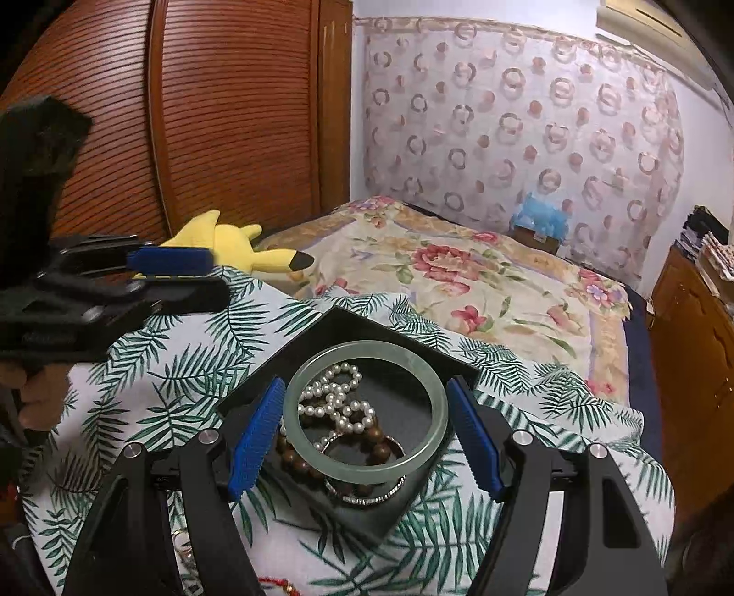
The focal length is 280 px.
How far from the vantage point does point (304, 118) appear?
3.280 feet

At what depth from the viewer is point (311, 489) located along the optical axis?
0.160 m

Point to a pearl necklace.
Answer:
[337,406]

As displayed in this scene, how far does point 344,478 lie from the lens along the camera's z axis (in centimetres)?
9.6

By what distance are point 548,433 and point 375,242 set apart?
987mm

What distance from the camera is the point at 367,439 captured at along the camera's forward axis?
0.597 ft

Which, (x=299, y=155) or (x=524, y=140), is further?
(x=524, y=140)

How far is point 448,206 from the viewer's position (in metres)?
1.879

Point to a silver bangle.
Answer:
[367, 501]

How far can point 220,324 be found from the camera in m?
0.296

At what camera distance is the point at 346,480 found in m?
0.096

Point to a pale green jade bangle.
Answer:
(294, 408)

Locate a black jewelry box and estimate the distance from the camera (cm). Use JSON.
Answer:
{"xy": [349, 326], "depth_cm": 22.7}

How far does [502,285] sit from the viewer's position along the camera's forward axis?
88.4cm

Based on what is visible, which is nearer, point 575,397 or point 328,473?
point 328,473

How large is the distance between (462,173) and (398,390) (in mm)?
1877

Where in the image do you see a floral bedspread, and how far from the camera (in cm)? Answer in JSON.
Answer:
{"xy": [459, 275], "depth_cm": 92.1}

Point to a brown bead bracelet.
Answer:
(294, 459)

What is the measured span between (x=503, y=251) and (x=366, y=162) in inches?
58.42

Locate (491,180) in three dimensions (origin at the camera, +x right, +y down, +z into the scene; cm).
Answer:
(83.2, -85.5, 160.0)

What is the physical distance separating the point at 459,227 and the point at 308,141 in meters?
0.796

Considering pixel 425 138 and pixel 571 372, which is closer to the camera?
pixel 571 372

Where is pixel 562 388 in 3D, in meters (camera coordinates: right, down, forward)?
(0.357, 0.142, 0.406)
